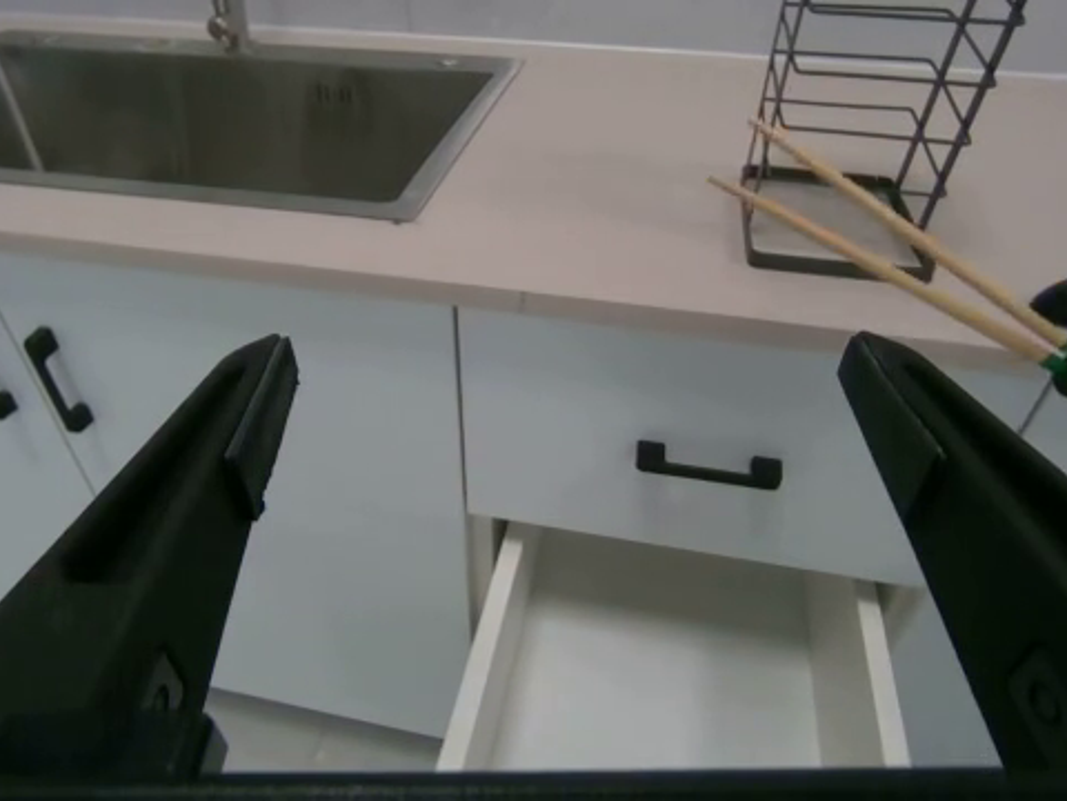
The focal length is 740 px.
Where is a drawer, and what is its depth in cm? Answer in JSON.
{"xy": [663, 657], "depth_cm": 71.8}
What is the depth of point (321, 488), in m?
0.641
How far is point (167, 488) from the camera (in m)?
0.096
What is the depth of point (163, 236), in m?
0.507
